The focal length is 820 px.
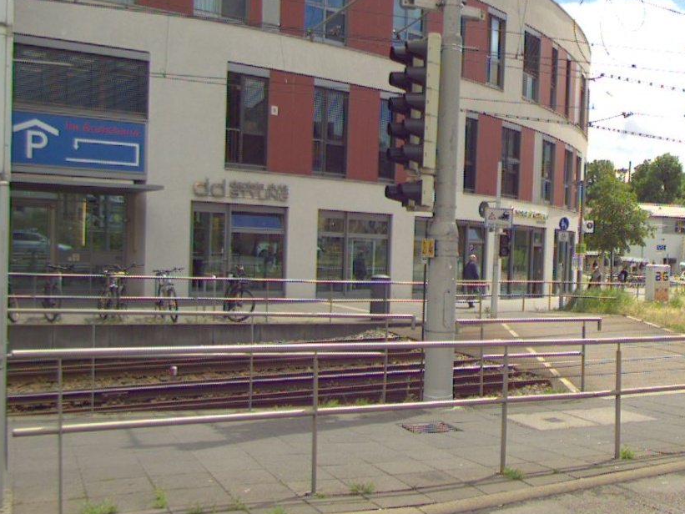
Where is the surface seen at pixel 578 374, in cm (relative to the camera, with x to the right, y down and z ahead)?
(326, 155, 1097)

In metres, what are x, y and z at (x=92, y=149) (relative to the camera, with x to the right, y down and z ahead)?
(-6.57, -2.73, 22.95)

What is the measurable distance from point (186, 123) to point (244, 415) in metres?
16.9

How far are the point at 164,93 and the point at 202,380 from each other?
45.0 ft

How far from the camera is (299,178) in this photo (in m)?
25.7

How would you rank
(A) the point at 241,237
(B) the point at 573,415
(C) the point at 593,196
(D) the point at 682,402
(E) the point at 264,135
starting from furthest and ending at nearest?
(A) the point at 241,237
(C) the point at 593,196
(E) the point at 264,135
(D) the point at 682,402
(B) the point at 573,415

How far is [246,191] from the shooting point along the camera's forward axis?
24.8m

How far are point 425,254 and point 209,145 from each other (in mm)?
16113

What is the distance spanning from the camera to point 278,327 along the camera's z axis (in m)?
17.9

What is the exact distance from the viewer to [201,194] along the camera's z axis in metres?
24.3

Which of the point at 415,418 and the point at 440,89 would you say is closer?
the point at 415,418

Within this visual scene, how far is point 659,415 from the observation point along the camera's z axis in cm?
798

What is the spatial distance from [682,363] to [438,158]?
576 cm

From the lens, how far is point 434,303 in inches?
353

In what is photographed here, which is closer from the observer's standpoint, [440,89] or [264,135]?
[440,89]

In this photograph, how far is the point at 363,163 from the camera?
1065 inches

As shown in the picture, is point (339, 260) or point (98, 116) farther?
point (339, 260)

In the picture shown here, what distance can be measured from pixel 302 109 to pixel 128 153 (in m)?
5.40

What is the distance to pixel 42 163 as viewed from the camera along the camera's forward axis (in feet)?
73.6

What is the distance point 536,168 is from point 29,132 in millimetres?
20635

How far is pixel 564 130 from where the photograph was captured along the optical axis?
38.0m

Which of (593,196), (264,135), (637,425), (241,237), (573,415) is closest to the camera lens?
(637,425)

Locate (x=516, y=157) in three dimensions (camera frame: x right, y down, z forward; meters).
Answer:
(7.18, -3.92, 33.19)
